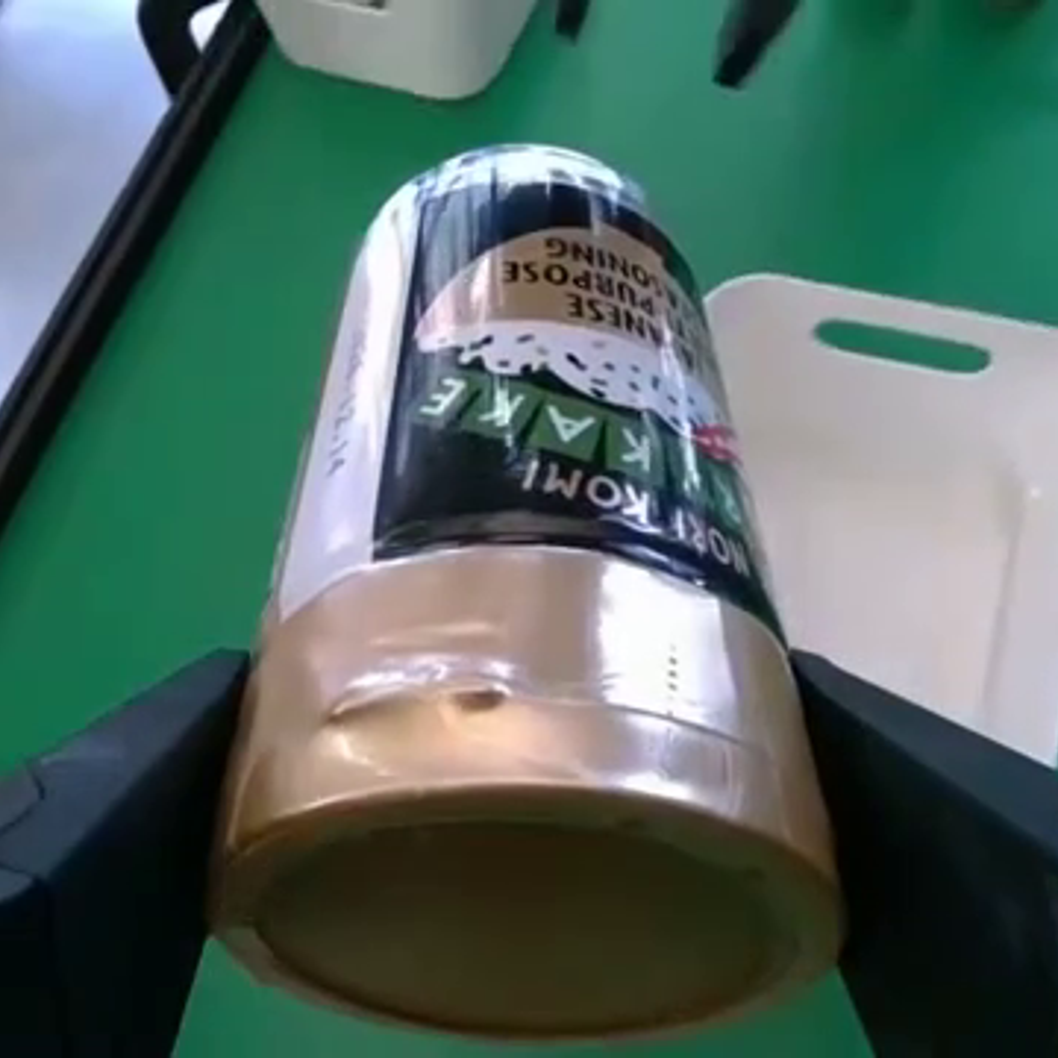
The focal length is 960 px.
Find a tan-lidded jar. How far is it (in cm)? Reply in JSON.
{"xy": [536, 706], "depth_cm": 7.2}
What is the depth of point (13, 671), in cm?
40.2
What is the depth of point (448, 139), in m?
0.474
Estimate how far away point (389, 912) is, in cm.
9.7
